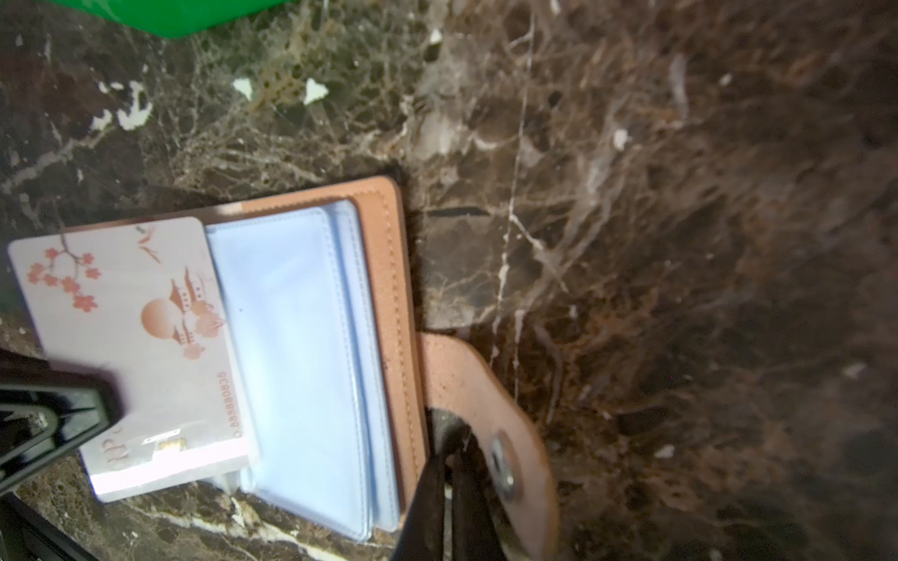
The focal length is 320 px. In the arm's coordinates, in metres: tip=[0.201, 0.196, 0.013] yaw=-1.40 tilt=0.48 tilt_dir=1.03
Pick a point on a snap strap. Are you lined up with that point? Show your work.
Snap strap: at (486, 412)
Spot straight below the gripper: (446, 463)
Gap right in the image ≈ 0.014 m
Gap up in the image ≈ 0.021 m
Image right, in the arm's axes = (cos(yaw), sin(yaw)) = (cos(-1.40), sin(-1.40)) = (0.170, -0.985)
Image up, in the arm's axes = (-sin(yaw), cos(yaw)) = (0.985, 0.170)
Move = gap right · image right + gap up · image up = 0.014 · (0.170, -0.985) + 0.021 · (0.985, 0.170) = (0.023, -0.010) m
Target = tip + move = (0.201, 0.196) + (0.023, -0.010) = (0.224, 0.186) m
Distance to move = √(0.023² + (-0.010)²) = 0.025 m
Lined up (within 0.02 m)? 0.025 ≥ 0.02, so no
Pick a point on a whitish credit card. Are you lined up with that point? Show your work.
Whitish credit card: at (136, 339)
Spot straight below the gripper: (446, 463)
Gap right in the image ≈ -0.099 m
Gap up in the image ≈ 0.034 m
Image right, in the arm's axes = (cos(yaw), sin(yaw)) = (cos(-1.40), sin(-1.40)) = (0.170, -0.985)
Image up, in the arm's axes = (-sin(yaw), cos(yaw)) = (0.985, 0.170)
Move = gap right · image right + gap up · image up = -0.099 · (0.170, -0.985) + 0.034 · (0.985, 0.170) = (0.017, 0.103) m
Target = tip + move = (0.201, 0.196) + (0.017, 0.103) = (0.218, 0.299) m
Distance to move = √(0.017² + 0.103²) = 0.104 m
Lined up (within 0.02 m)? 0.104 ≥ 0.02, so no
